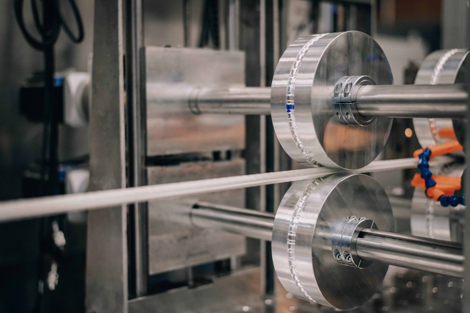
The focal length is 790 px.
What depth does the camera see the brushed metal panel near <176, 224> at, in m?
1.42 metres.
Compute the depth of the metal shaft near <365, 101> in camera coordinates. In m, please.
1.05 metres.
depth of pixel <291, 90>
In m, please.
1.05 metres.
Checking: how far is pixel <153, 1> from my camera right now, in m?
1.80 metres.
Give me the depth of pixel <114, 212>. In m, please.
1.28 metres.
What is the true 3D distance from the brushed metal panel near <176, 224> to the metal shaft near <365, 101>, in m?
0.50 metres.
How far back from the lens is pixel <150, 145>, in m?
1.37 metres.
